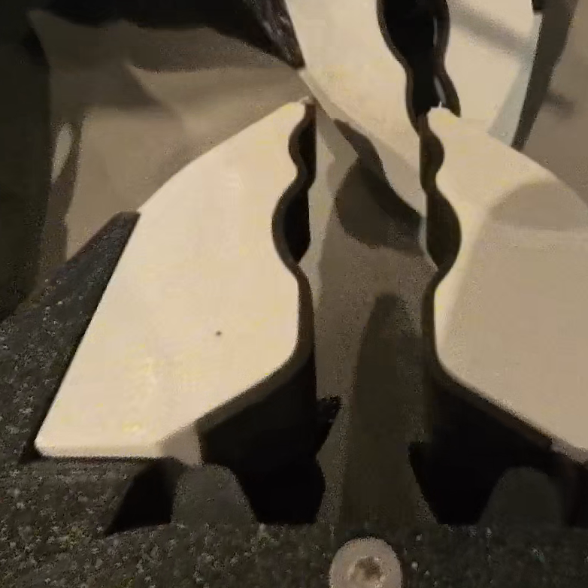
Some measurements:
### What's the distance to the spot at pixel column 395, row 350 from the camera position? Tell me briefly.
Depth: 16.4 cm.

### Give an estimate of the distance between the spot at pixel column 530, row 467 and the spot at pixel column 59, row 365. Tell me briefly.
Roughly 5.4 cm.

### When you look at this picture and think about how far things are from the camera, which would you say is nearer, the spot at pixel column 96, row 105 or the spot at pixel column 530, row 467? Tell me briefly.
Should be the spot at pixel column 530, row 467.

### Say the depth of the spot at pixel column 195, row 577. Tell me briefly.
It's roughly 5.6 cm from the lens.

